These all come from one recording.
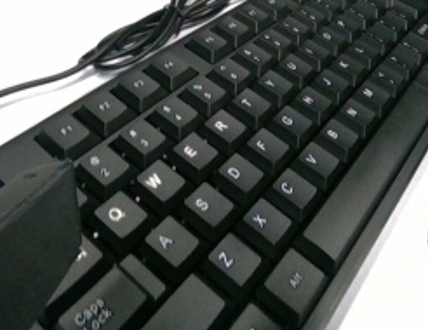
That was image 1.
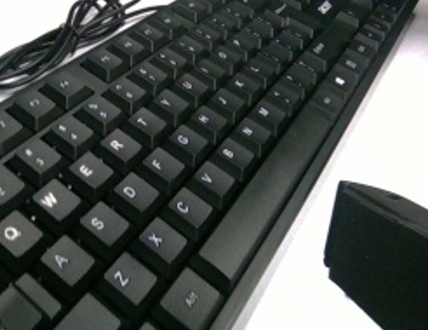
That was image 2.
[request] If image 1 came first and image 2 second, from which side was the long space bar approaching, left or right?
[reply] right
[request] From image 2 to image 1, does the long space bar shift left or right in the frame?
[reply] right
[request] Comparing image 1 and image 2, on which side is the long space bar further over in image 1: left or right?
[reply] right
